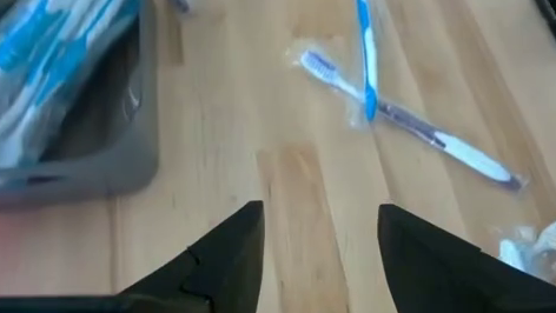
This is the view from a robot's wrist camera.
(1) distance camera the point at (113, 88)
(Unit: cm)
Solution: 28.3 cm.
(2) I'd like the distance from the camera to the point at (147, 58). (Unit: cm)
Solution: 29.1 cm.
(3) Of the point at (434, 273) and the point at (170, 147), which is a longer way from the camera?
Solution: The point at (170, 147).
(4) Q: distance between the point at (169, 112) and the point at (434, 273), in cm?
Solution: 24.0 cm.
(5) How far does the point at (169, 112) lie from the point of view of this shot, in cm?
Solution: 28.0 cm.
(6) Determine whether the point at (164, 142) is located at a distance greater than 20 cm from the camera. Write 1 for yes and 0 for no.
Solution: 1
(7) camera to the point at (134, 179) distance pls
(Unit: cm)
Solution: 25.6 cm.
